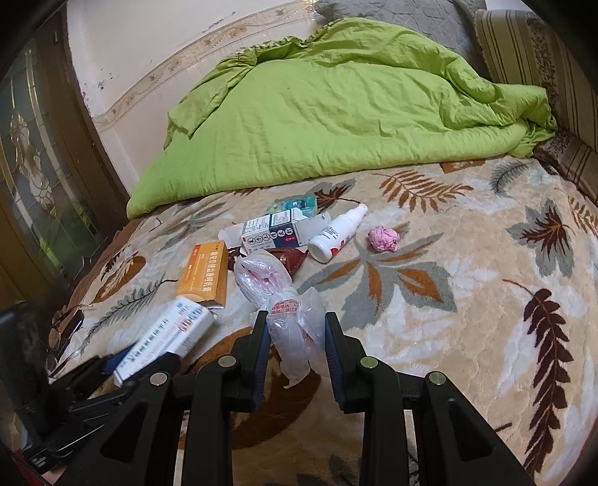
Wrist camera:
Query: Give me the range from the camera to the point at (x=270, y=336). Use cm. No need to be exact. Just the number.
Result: 11
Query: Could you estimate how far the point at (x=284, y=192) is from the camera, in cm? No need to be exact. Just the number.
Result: 44
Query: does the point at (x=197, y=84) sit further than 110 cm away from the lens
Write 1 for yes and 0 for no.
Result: 0
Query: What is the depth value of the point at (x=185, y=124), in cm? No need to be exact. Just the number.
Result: 51
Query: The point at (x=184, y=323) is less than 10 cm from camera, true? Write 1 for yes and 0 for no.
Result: 0
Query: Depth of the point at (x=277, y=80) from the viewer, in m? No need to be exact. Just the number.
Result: 0.47
